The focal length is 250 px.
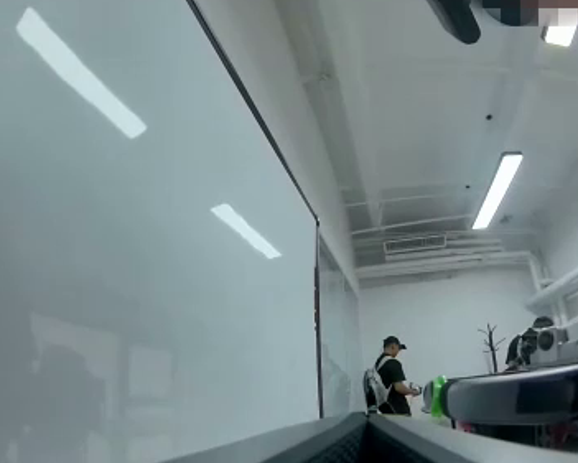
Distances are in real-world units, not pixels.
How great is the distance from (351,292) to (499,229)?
256.8 centimetres

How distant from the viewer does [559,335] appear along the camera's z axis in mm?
110

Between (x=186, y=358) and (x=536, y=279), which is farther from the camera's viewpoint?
(x=536, y=279)

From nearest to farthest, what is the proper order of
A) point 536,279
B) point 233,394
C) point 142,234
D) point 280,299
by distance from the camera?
point 142,234 → point 233,394 → point 280,299 → point 536,279

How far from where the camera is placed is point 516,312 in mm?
2573

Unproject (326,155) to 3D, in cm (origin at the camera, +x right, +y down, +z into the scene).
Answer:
(40.1, -87.1, 286.1)

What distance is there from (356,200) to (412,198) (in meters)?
0.782

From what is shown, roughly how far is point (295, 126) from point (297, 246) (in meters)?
1.621

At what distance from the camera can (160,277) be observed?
0.817ft

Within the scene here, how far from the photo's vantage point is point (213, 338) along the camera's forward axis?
292 mm

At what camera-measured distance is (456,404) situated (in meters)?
0.100

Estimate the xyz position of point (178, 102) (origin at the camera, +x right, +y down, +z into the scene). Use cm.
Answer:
(-13.9, -15.9, 30.8)

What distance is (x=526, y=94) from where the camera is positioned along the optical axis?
1491 millimetres

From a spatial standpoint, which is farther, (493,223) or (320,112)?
(493,223)

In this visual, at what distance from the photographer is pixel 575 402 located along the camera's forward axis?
5.7 cm

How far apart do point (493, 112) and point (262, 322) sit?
9.429 ft

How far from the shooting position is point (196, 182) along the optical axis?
1.068 feet
